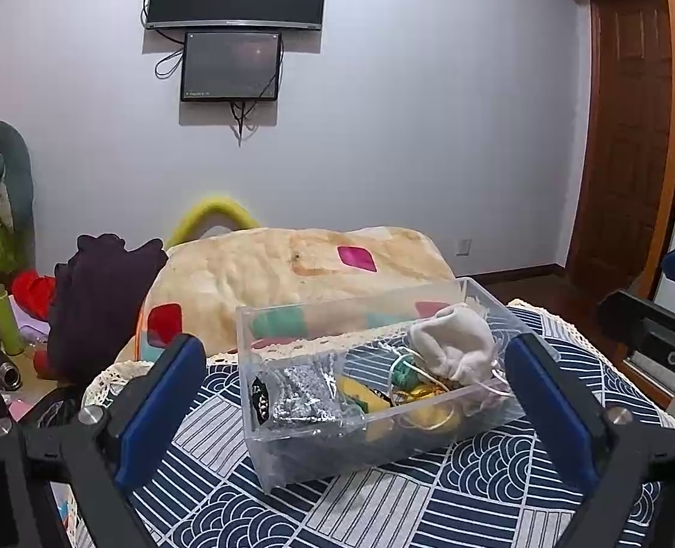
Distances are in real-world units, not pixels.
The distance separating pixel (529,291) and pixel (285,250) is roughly 1781 mm.
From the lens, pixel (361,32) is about 1367 mm away.
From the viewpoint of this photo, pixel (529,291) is 2056 mm away.
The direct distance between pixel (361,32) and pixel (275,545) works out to 1706 mm.
